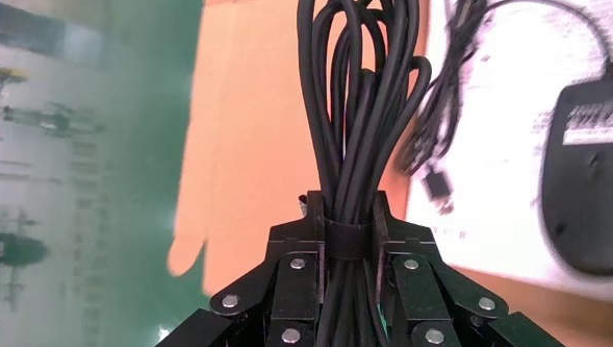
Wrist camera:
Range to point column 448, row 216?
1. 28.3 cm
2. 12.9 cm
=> 1. 28.3 cm
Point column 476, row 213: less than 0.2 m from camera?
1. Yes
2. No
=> 2. No
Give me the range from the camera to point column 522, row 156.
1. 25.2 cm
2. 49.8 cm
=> 1. 25.2 cm
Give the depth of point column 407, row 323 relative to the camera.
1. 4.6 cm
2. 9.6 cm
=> 2. 9.6 cm
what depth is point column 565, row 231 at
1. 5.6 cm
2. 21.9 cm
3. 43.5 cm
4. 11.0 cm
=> 2. 21.9 cm
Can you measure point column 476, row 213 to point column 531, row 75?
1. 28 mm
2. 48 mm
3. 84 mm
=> 3. 84 mm
